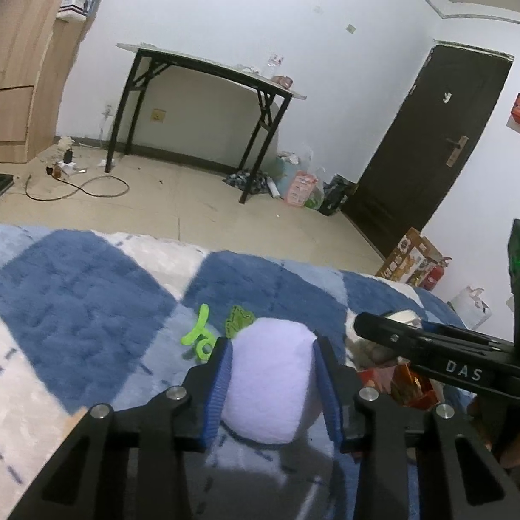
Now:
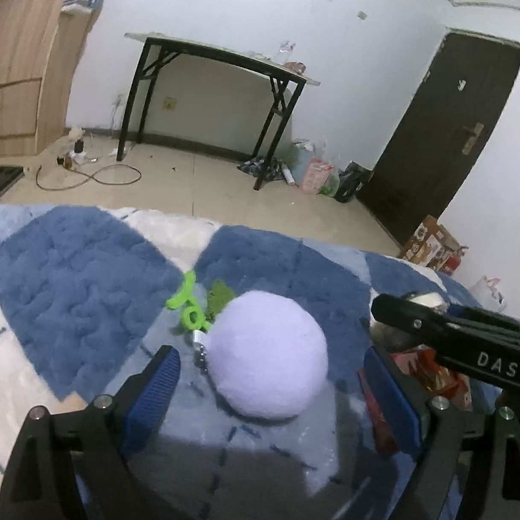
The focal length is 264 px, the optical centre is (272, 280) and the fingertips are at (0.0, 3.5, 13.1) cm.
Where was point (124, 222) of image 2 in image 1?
[119, 249]
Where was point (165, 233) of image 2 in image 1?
[157, 260]
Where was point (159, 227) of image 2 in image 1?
[152, 255]
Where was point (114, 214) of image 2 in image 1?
[109, 240]
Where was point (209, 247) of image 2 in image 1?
[198, 274]
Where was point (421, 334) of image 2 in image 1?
[398, 347]
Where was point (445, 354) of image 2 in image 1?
[418, 363]
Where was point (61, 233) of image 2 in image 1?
[61, 258]
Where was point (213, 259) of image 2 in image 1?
[202, 286]
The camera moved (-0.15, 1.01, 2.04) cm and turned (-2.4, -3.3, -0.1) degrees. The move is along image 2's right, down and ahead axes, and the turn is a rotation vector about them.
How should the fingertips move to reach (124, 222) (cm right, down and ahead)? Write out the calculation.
Match in image 1: (119, 249)
Lens distortion: too large to triangulate
Depth: about 16.1 cm
Right of the camera: about -10.4 cm
Down from the camera: about -4.1 cm
Offset = (right, down, depth) - fingertips = (-10.4, -4.1, 16.1) - (0.0, 3.5, 13.1) = (-10.4, -7.6, 3.0) cm
If I closed now, would that point be between the fingertips? no
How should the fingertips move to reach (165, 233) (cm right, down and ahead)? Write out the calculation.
Match in image 1: (157, 260)
Lens distortion: too large to triangulate
Depth: about 17.4 cm
Right of the camera: about -7.6 cm
Down from the camera: about -3.4 cm
Offset = (right, down, depth) - fingertips = (-7.6, -3.4, 17.4) - (0.0, 3.5, 13.1) = (-7.6, -6.9, 4.3) cm
If I closed now, would that point be between the fingertips? no
